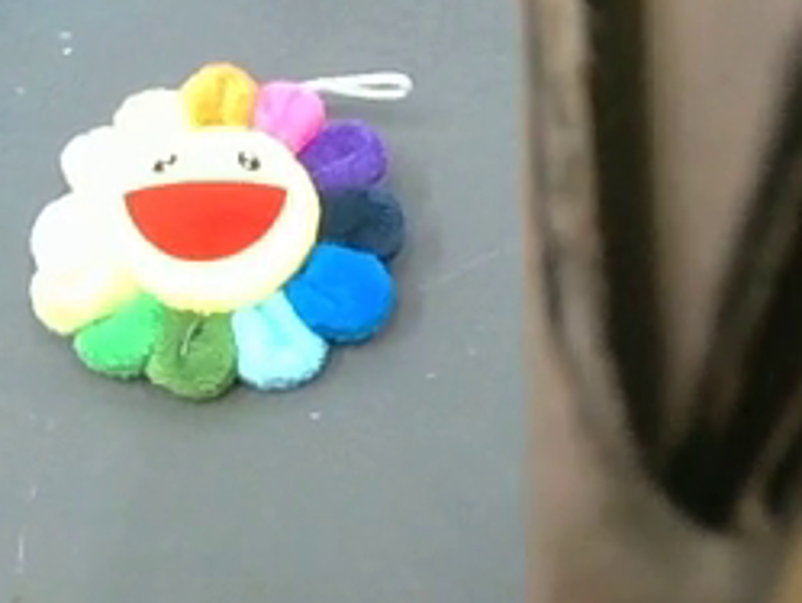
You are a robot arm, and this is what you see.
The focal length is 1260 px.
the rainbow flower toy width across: 0.070 metres
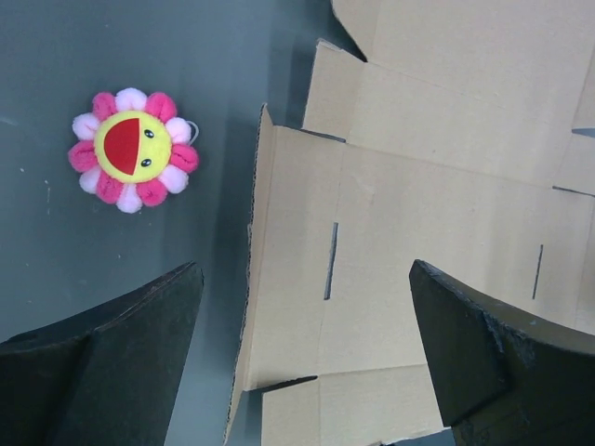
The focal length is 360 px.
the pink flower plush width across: 0.065 metres
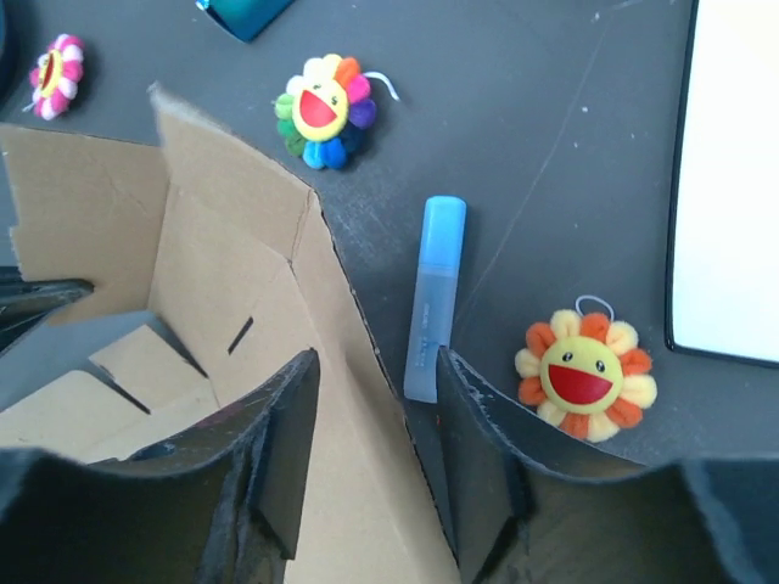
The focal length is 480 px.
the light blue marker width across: 0.022 metres
